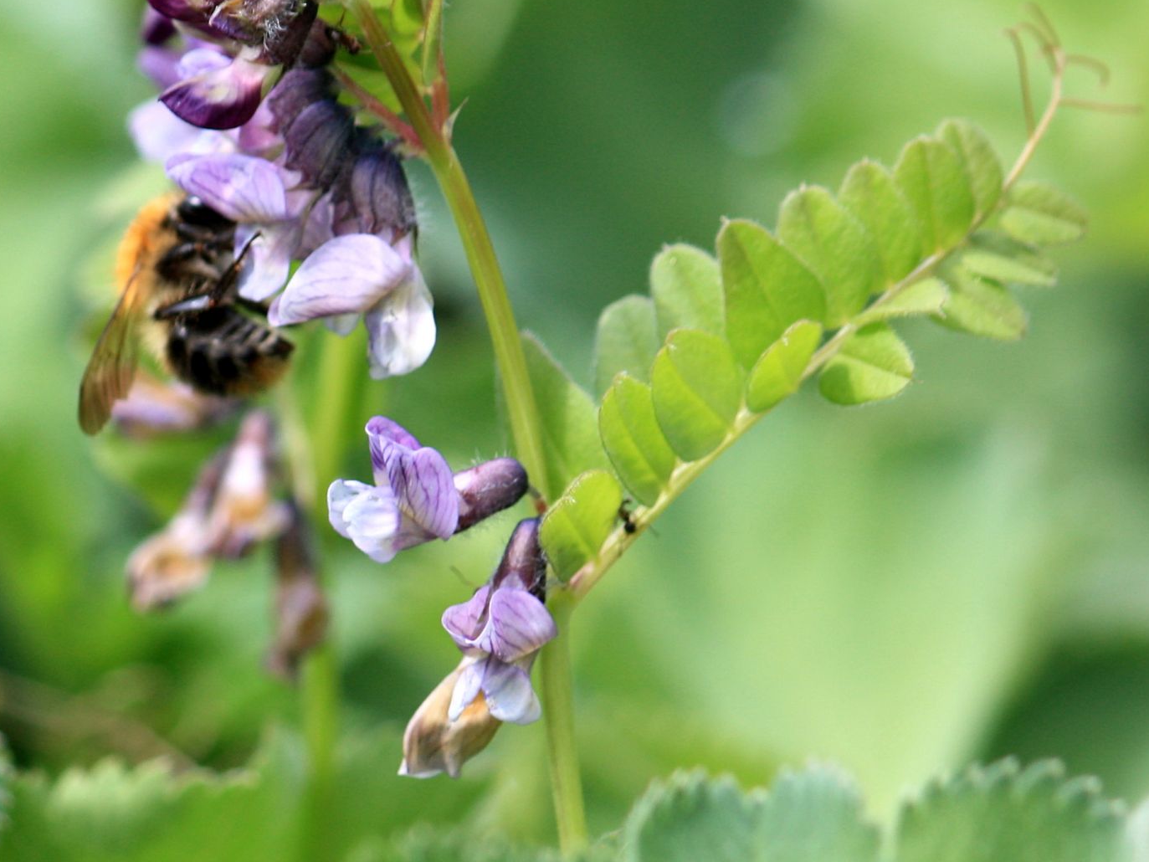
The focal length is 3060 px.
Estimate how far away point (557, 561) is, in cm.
19.8
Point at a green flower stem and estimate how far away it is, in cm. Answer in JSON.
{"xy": [510, 395], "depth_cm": 20.2}
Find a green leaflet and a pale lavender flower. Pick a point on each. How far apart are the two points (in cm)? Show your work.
Green leaflet: pixel (562, 418), depth ≈ 20.4 cm
Pale lavender flower: pixel (504, 630), depth ≈ 19.2 cm
Offset in the image plane ≈ 1.4 cm
Depth offset = 20.4 - 19.2 = 1.2 cm
Total distance = √(offset in the image plane² + depth offset²) = √(1.4² + 1.2²) = 1.8 cm
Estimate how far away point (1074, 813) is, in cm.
19.2
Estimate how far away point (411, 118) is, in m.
0.20
